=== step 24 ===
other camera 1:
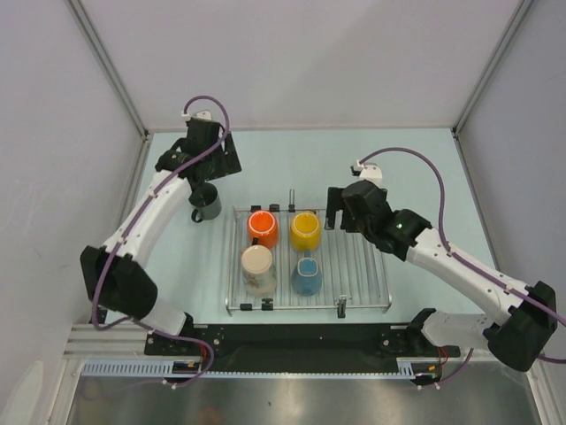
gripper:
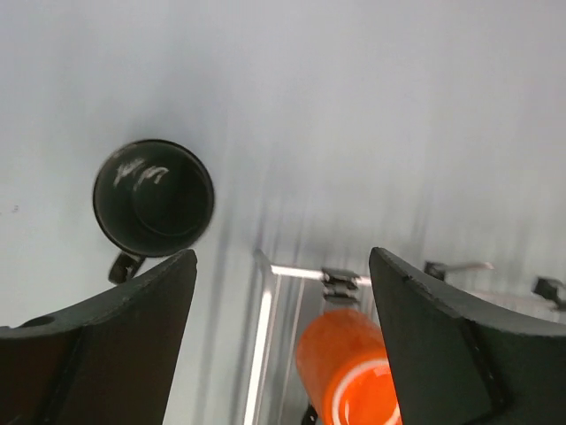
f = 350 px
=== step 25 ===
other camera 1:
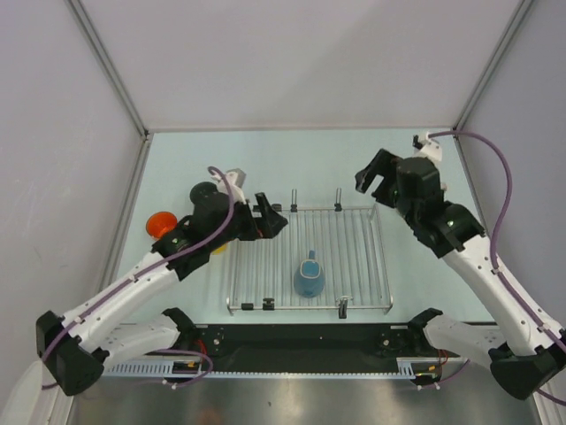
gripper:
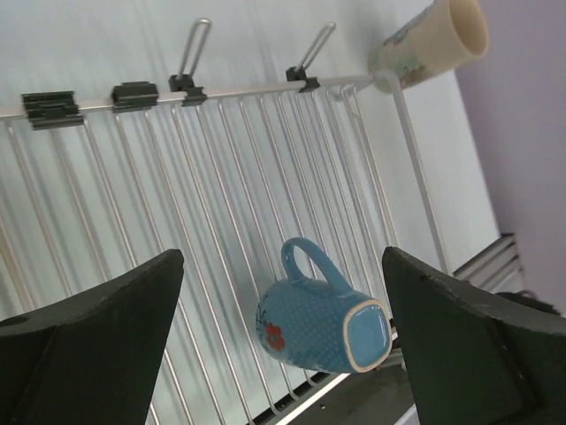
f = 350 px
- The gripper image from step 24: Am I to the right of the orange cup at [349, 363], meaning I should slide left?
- no
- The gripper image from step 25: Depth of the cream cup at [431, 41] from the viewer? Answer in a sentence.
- The distance between the camera and the cream cup at [431, 41] comes out to 432 mm.
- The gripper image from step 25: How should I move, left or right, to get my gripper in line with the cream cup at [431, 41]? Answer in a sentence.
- The side of the gripper that the cream cup at [431, 41] is on is the right.
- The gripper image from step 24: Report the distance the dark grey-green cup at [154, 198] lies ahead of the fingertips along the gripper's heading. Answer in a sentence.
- The approach-axis offset between the TCP and the dark grey-green cup at [154, 198] is 147 mm.
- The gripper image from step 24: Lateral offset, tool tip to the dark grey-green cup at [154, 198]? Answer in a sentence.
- Lining my fingers up with the dark grey-green cup at [154, 198] takes a sideways move of 127 mm to the left.
